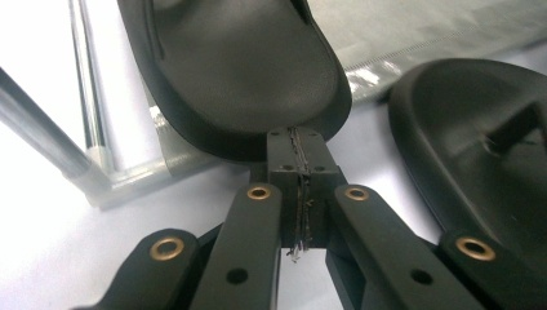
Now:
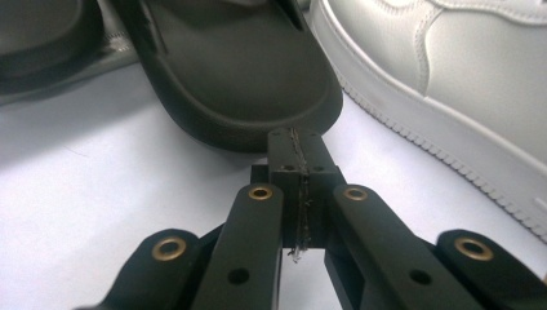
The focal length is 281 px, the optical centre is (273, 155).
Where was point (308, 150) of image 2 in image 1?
on the gripper
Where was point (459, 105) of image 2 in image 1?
out of view
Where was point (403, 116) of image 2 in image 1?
out of view
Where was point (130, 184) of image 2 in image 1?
hidden
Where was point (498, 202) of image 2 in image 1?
out of view
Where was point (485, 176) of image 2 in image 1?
out of view
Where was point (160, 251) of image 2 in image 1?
on the gripper
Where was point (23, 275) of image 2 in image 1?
out of view
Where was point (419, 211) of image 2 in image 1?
out of view
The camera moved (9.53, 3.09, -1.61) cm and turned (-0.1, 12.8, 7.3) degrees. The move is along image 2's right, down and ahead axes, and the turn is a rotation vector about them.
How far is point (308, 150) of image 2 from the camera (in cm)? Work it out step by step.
Match in image 1: it moves with the camera, so can't triangulate
Depth ~ 9.6 cm
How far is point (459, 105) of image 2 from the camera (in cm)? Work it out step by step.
Match in image 1: out of view, so can't triangulate
Depth ~ 14.8 cm
